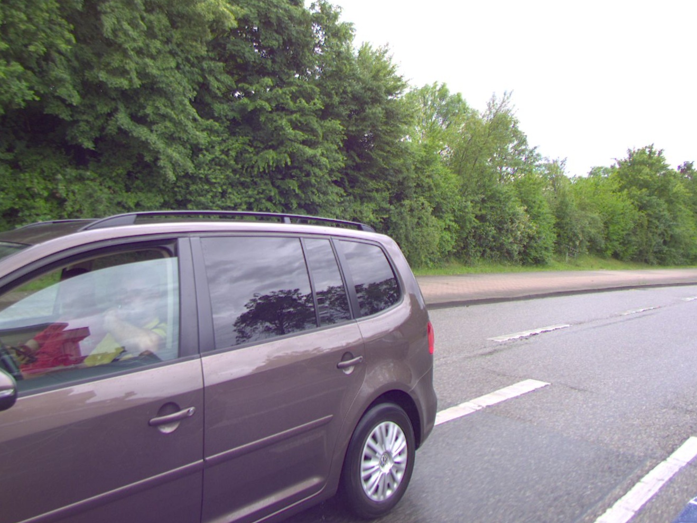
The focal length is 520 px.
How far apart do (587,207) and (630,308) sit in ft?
91.3

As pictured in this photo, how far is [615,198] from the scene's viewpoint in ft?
136

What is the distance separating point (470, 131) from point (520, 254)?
7543mm

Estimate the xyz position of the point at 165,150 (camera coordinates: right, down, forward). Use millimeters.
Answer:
(-5171, -3016, 14267)

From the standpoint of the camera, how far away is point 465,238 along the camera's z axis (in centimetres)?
2818

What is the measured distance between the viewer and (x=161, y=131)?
47.2 feet

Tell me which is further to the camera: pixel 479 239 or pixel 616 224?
pixel 616 224

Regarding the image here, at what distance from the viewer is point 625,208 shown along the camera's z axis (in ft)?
135

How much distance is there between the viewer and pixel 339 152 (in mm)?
18502

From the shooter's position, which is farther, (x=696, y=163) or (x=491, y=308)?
(x=696, y=163)

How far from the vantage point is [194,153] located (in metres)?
16.2

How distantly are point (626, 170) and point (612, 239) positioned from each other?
26.9 ft

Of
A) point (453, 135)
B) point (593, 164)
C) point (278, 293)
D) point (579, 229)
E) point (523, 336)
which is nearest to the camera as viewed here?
point (278, 293)

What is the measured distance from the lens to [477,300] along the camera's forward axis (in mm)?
14289

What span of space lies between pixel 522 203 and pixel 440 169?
9071mm

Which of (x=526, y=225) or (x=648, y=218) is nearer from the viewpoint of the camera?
(x=526, y=225)

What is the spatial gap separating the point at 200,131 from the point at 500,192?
59.1 feet

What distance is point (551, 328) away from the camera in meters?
10.2

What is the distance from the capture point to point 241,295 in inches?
137

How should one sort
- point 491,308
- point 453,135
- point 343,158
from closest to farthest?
point 491,308
point 343,158
point 453,135

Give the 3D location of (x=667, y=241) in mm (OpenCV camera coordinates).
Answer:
(26668, -1722, 47856)

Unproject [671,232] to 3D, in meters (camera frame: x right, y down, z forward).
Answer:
(26.85, -2.36, 47.66)

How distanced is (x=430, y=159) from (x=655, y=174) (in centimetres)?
2924
